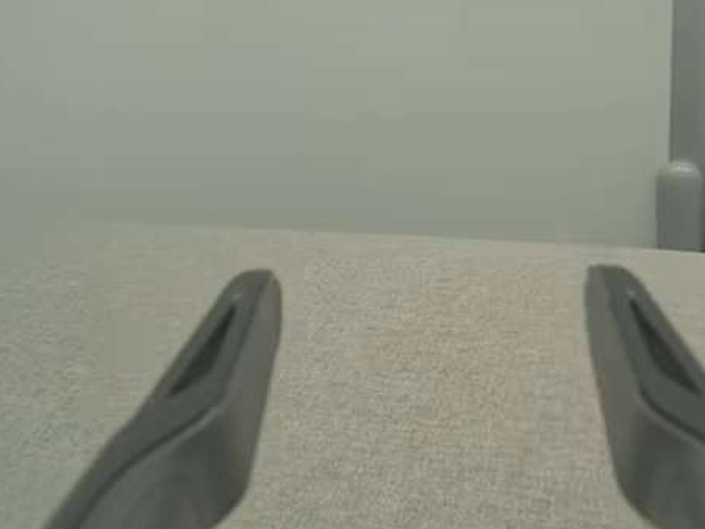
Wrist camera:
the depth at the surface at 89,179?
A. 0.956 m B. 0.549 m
A.

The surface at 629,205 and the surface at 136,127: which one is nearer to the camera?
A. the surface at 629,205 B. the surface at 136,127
A.

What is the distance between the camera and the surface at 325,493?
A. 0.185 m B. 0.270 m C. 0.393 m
B.

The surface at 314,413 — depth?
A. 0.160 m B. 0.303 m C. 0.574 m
B.

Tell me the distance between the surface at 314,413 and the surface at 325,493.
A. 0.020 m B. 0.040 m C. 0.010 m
B.

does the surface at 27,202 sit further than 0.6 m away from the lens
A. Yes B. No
A.

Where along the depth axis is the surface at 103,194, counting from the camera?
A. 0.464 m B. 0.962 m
B.

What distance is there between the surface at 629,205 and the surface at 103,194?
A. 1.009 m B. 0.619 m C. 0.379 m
B.

